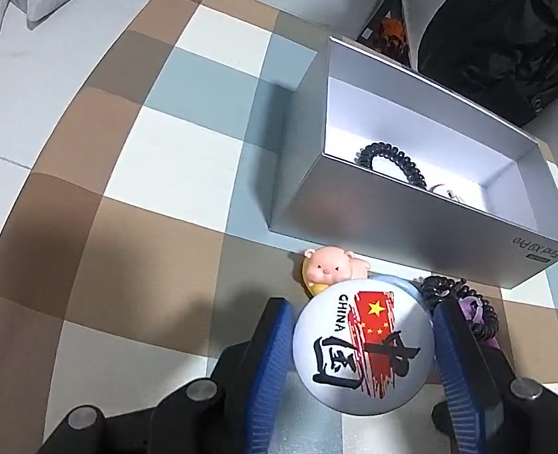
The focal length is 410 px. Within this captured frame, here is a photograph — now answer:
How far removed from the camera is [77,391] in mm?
140

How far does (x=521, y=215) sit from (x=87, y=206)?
10.92 inches

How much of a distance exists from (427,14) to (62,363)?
4.254 feet

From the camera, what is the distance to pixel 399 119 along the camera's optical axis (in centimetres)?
25.9

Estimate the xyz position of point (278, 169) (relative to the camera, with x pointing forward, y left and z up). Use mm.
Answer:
(230, 1, 32)

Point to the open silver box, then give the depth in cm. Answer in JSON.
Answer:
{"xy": [423, 224], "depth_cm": 19.6}

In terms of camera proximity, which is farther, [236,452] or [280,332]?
[280,332]

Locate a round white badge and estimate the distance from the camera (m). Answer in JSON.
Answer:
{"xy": [363, 348], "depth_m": 0.112}

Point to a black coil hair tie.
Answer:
[388, 153]

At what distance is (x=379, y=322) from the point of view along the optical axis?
115 millimetres

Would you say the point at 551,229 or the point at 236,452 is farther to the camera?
the point at 551,229

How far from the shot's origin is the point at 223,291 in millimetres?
186

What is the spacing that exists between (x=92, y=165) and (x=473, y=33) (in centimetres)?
55.4

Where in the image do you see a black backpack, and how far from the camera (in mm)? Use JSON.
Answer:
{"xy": [549, 11], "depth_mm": 394}

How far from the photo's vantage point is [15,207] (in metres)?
0.16

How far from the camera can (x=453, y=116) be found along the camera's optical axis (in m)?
0.25

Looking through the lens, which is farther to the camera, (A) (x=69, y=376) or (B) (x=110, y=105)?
(B) (x=110, y=105)

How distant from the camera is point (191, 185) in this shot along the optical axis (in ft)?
0.68

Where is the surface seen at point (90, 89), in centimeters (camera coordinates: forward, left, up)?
(21.0, 11.2, 7.5)

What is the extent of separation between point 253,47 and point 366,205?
16.7 centimetres

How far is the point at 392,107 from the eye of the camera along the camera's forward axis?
25.1 cm
